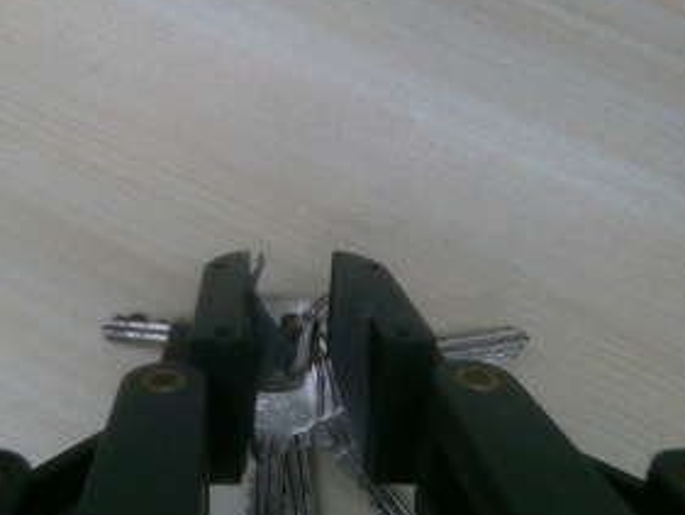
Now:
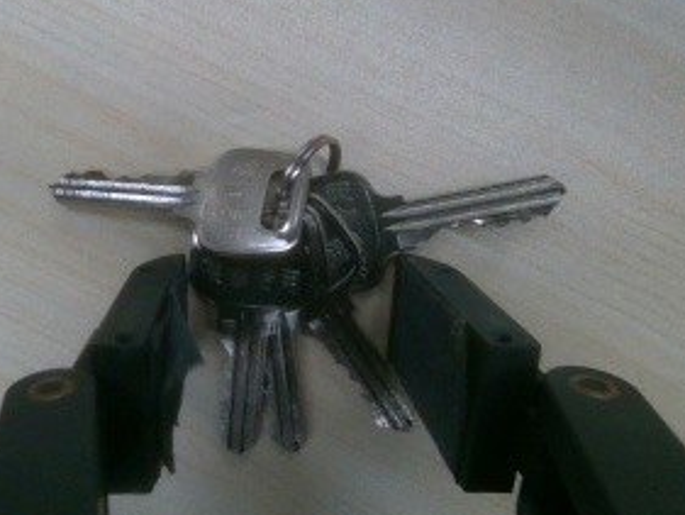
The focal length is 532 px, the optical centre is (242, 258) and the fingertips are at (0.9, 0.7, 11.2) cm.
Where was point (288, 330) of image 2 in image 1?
[302, 446]
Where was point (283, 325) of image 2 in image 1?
[297, 443]
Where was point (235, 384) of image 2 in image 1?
[258, 493]
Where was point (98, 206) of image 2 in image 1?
[141, 344]
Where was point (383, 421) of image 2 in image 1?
out of view
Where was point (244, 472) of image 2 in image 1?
out of view
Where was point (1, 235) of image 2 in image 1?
[59, 366]
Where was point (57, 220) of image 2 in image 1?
[106, 354]
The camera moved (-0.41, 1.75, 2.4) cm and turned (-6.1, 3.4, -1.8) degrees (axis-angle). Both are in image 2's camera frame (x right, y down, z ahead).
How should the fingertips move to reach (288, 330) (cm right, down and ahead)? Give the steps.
Same point in image 1: (302, 446)
Lens distortion: small
Corrected for the turn = (302, 446) rotated by (6.1, -3.4, 1.8) degrees = (264, 385)
Parallax in y = 385 - 330 = 55 px
Pixels from centre = 385 - 258 = 127 px
Depth = (focal length × move down - pixels from centre × move ahead) / parallax = (532 × 1.75 - 127 × 2.4) / 55 = (931 - 304.8) / 55 = 626.2 / 55 = 11.4 cm
Right of the camera = (x - centre x) × depth / focal length = (288 - 242) × 11.4 / 532 = 1.0 cm
Down from the camera = (y - centre y) × depth / focal length = (330 - 258) × 11.4 / 532 = 1.5 cm
Offset = (right, down, depth) - fingertips = (1.0, 1.5, 11.4) - (0.9, 0.7, 11.2) = (0.1, 0.8, 0.2) cm
Would the fingertips close on that exact spot? yes
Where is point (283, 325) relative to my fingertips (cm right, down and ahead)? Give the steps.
Same point in image 1: (297, 443)
Lens distortion: small
Corrected for the turn = (297, 443) rotated by (6.1, -3.4, 1.8) degrees = (259, 382)
Parallax in y = 382 - 325 = 57 px
Pixels from centre = 382 - 258 = 124 px
Depth = (focal length × move down - pixels from centre × move ahead) / parallax = (532 × 1.75 - 124 × 2.4) / 57 = (931 - 297.6) / 57 = 633.4 / 57 = 11.1 cm
Right of the camera = (x - centre x) × depth / focal length = (283 - 242) × 11.1 / 532 = 0.9 cm
Down from the camera = (y - centre y) × depth / focal length = (325 - 258) × 11.1 / 532 = 1.4 cm
Offset = (right, down, depth) - fingertips = (0.9, 1.4, 11.1) - (0.9, 0.7, 11.2) = (0.0, 0.7, -0.1) cm
Would the fingertips close on that exact spot? yes
